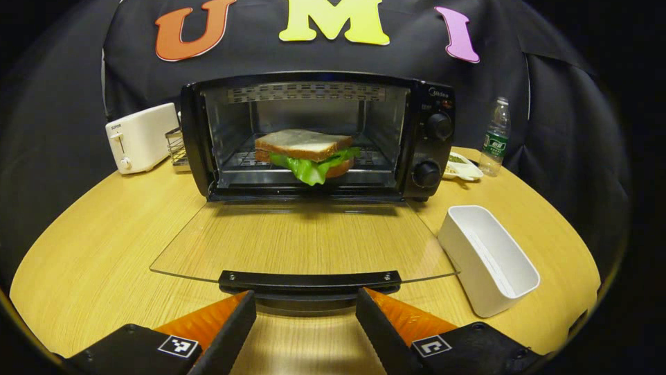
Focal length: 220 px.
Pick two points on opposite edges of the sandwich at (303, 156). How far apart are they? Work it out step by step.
Physical size ≈ 13.2 cm
Edge pixels: (256, 150), (353, 164)
Size in pixels = √((353 - 256)² + (164 - 150)²) = 98 px
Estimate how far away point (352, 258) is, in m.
0.22
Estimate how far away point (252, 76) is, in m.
0.20
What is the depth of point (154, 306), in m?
0.15
